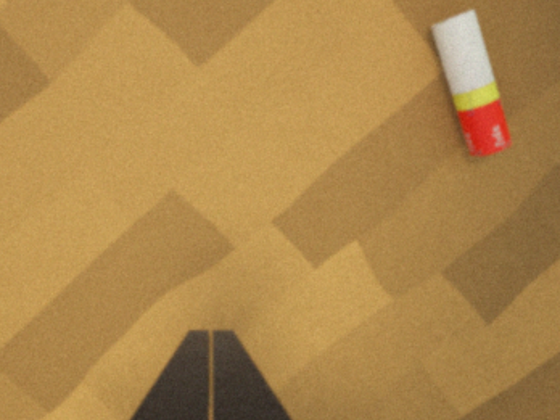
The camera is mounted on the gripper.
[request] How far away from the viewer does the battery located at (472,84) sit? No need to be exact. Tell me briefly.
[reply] 21 cm.
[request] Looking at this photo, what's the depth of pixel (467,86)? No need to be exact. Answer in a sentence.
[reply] Its depth is about 21 cm.
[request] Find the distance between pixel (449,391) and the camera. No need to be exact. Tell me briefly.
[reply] Approximately 25 cm.
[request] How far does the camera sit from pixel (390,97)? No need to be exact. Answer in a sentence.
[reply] I'd say 22 cm.
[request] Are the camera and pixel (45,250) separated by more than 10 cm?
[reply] yep
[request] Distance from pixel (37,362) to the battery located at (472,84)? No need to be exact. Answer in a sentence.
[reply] It comes to 20 cm.
